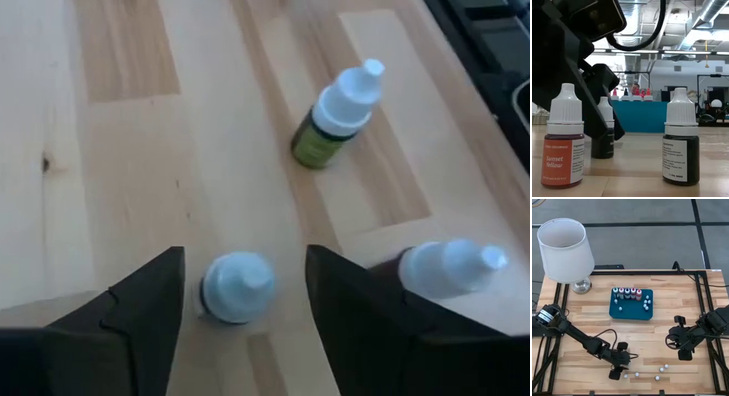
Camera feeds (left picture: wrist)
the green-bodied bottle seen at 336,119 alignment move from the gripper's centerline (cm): right: 2.9, up: 4.1
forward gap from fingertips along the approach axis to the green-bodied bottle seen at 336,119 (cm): 2.3
